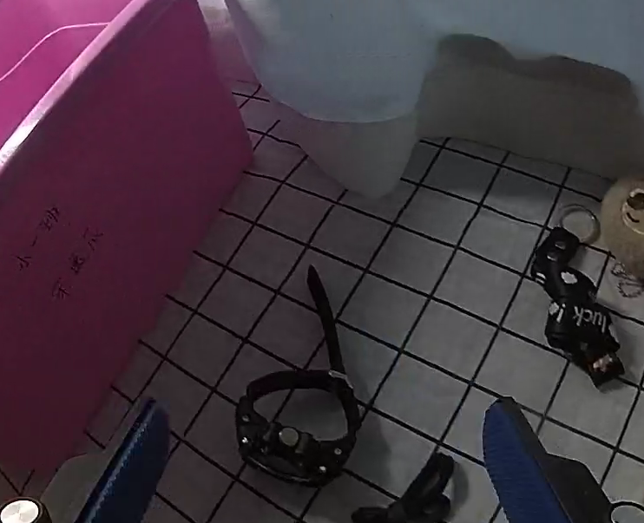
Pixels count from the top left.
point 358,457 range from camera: 28.7 cm
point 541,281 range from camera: 30.4 cm
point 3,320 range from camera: 24.1 cm
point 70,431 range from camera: 32.2 cm
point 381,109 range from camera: 31.6 cm
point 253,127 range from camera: 43.9 cm
